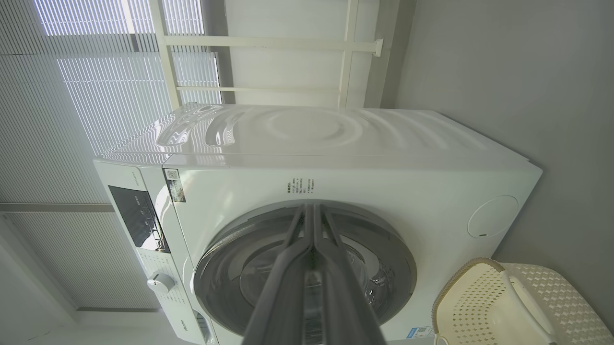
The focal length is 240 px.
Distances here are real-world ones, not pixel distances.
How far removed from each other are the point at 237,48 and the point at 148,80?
0.563m

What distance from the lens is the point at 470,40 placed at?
0.630 meters

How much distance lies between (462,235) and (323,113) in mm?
444

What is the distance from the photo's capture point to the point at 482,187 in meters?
0.420

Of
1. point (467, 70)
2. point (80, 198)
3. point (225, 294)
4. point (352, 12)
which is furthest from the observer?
point (80, 198)

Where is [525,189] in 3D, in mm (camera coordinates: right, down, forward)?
(422, 35, 428)

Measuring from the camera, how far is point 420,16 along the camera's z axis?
87.5cm

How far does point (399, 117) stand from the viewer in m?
0.661

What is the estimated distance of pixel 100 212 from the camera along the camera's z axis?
1.580 m

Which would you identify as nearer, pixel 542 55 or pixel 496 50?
pixel 542 55

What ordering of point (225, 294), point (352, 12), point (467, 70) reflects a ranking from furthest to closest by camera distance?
point (352, 12), point (467, 70), point (225, 294)

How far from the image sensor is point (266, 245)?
0.439 metres

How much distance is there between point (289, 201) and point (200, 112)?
0.396 metres

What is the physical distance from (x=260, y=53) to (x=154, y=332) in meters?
2.388

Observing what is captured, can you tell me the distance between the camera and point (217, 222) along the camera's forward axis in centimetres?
42.6

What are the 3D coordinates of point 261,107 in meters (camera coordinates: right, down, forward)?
(-0.127, -0.184, 0.677)

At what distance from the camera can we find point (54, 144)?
1356mm

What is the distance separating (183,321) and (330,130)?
618mm

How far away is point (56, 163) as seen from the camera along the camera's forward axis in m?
1.410

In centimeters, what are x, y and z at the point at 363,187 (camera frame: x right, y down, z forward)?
(10.2, 2.9, 40.7)

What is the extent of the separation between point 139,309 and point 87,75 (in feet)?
6.639

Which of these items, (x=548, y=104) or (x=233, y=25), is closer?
(x=548, y=104)

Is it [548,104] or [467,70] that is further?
[467,70]
